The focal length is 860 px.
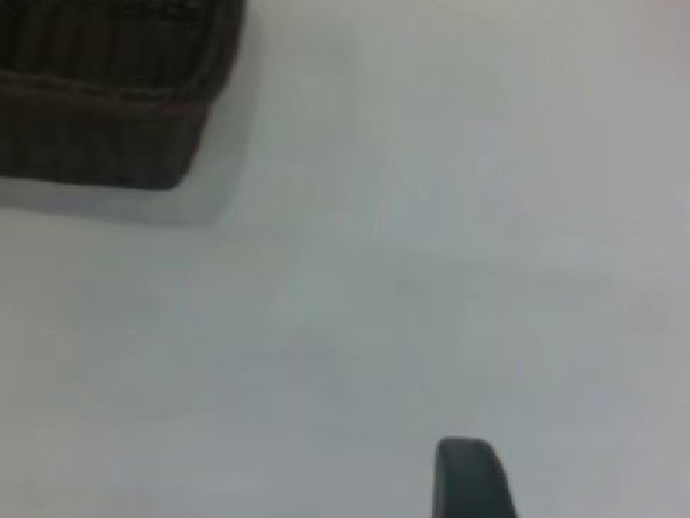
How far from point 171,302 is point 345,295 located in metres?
0.099

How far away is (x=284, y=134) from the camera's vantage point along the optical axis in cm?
55.3

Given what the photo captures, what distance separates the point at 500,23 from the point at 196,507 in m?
0.404

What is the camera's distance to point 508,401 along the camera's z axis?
472 mm

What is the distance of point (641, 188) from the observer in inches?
22.21

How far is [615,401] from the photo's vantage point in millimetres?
480

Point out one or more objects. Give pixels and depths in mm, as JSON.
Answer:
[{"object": "basket", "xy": [52, 98], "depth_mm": 413}]

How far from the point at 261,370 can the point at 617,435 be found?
0.635ft

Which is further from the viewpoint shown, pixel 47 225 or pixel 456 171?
pixel 456 171

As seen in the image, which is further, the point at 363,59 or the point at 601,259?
the point at 363,59

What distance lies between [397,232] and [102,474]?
0.221 metres

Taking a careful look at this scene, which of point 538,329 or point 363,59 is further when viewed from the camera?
point 363,59

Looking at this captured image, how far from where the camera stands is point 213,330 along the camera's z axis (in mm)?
472

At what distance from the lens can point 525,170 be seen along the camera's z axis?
0.561 metres

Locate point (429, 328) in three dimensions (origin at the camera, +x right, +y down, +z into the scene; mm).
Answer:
(48, 39, 490)

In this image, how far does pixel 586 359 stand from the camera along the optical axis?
0.492 meters

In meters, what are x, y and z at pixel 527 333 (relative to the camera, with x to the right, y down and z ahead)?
(0.103, 0.043, 0.496)

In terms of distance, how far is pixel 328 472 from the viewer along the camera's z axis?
0.438m
